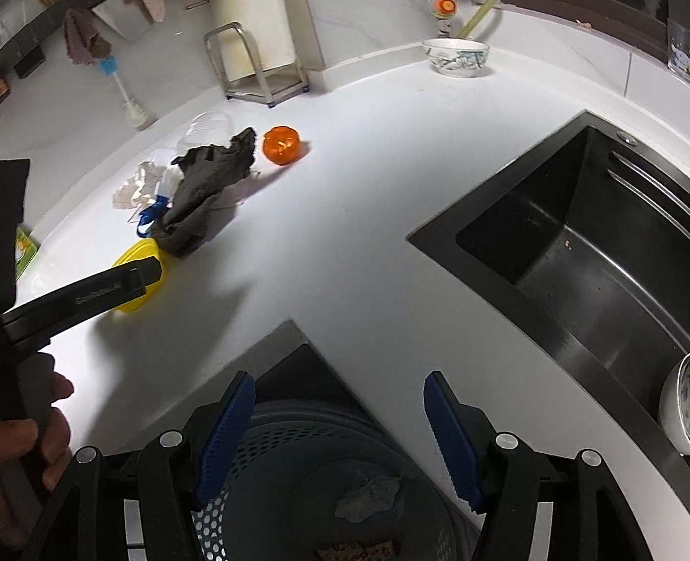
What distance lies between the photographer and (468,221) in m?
0.216

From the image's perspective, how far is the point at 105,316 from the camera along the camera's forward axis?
0.766 ft

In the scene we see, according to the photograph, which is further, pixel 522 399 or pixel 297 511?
pixel 297 511

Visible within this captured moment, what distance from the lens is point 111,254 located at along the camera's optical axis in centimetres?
29.4

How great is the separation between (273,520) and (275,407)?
0.854 ft

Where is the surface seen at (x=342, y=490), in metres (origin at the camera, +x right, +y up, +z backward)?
(-0.002, -0.300, -0.374)

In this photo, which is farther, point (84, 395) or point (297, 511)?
point (297, 511)

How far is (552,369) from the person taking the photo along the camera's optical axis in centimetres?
14.1

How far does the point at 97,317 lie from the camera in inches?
9.29

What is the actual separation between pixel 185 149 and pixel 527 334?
397 millimetres

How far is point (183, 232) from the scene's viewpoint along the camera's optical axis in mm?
244

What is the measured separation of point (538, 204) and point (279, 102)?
0.417 metres

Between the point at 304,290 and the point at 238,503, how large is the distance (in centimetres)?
27.1

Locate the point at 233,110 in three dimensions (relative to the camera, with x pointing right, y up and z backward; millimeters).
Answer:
(-204, 324, -496)

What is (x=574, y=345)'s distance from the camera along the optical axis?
14.4 centimetres

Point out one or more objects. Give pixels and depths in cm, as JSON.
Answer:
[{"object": "crumpled tissue", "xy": [368, 492], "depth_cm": 36.2}, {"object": "snack wrapper", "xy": [358, 556], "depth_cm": 30.3}, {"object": "black sink", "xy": [606, 275], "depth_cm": 37.2}, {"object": "perforated grey bin", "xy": [287, 467], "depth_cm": 33.8}]

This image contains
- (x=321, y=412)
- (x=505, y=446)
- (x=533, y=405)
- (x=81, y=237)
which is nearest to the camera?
(x=505, y=446)

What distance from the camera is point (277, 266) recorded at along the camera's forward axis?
0.222 m
